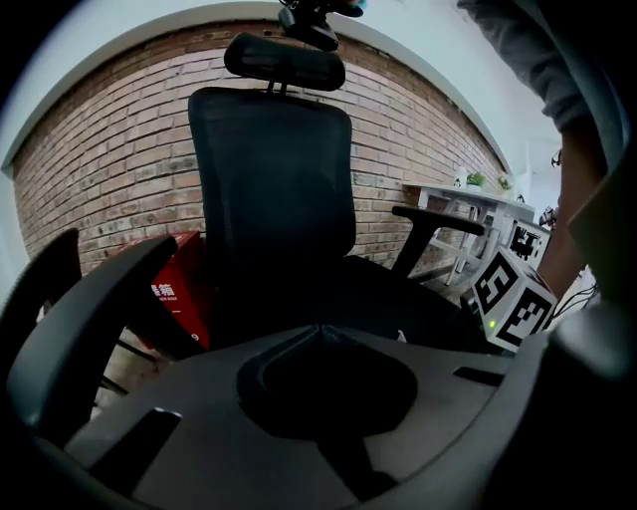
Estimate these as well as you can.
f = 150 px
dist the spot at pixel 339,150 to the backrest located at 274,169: 24 centimeters
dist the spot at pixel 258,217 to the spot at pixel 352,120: 60 centimeters
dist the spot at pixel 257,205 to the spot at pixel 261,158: 13 centimeters
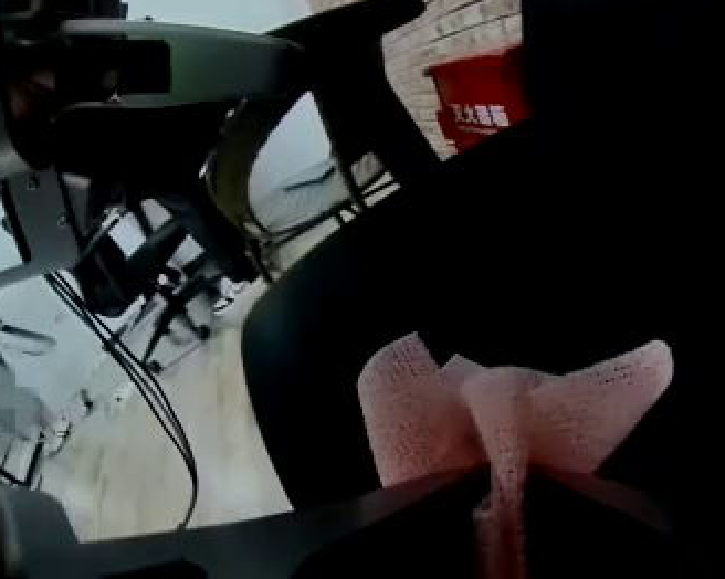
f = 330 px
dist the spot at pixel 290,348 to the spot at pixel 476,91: 60 centimeters
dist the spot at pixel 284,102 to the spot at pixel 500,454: 63 centimeters
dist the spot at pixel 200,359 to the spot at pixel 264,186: 132 centimeters
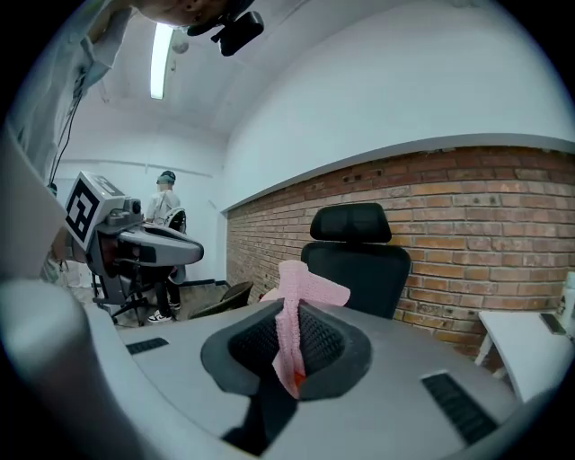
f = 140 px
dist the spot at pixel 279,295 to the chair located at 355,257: 63 centimeters
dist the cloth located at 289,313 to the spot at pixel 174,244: 15 centimeters
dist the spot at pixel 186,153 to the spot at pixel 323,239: 300 centimeters
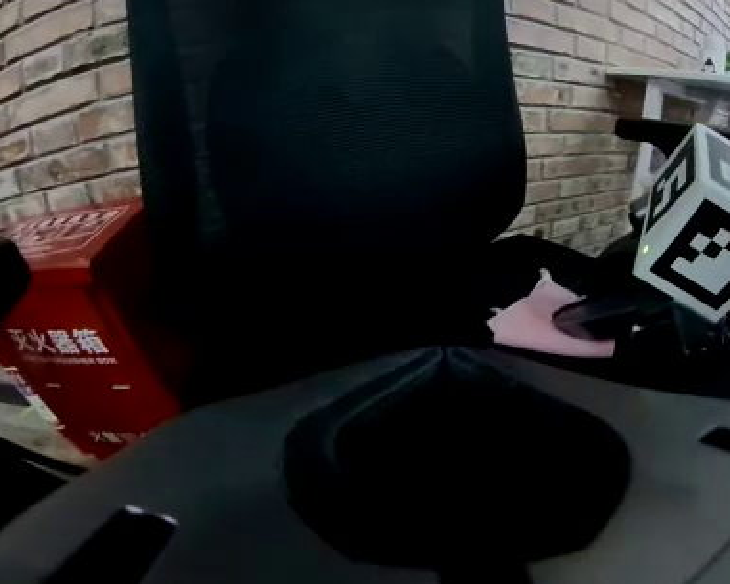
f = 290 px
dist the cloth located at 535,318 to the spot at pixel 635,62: 83 centimeters
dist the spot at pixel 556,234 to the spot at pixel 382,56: 66 centimeters
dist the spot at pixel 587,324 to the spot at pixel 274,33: 40 centimeters
